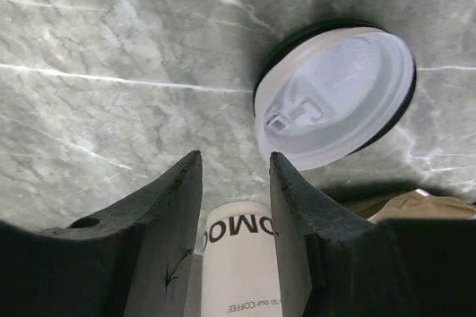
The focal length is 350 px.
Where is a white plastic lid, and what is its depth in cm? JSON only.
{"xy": [335, 90], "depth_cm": 20.4}
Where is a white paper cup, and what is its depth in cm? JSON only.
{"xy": [239, 282], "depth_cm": 25.6}
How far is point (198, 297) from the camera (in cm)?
35.1
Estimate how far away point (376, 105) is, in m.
0.209
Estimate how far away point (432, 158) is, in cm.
30.4
